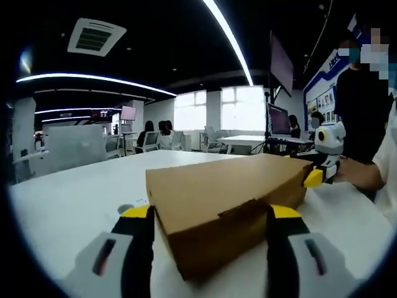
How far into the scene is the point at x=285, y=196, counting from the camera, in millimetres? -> 145 mm
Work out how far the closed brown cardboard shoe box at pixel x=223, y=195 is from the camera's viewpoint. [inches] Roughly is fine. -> 4 in
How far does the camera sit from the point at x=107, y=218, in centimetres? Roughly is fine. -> 17 cm
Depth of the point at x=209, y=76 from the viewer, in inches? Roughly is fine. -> 157 in
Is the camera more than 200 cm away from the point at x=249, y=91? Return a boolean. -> true
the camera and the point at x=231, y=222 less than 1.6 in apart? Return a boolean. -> false
